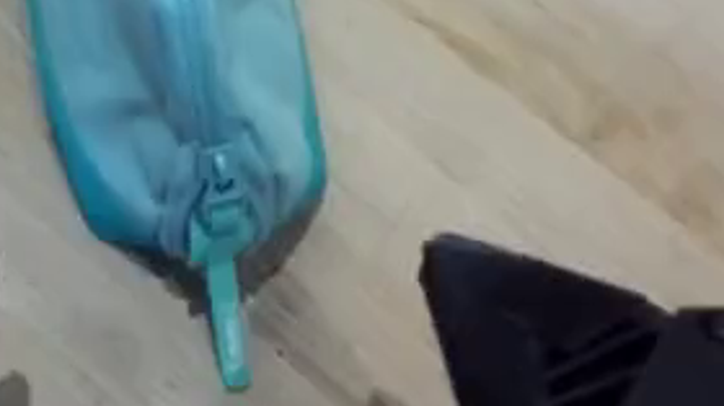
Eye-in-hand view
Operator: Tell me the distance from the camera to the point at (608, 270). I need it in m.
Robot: 0.324 m
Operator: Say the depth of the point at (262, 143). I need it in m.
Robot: 0.237 m
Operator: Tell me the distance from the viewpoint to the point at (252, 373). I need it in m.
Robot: 0.268 m
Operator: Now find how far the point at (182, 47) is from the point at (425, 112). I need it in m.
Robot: 0.137 m
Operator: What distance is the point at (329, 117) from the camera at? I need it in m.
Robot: 0.323 m
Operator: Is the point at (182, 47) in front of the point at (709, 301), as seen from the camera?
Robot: yes
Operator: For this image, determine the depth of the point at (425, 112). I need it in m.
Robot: 0.337 m
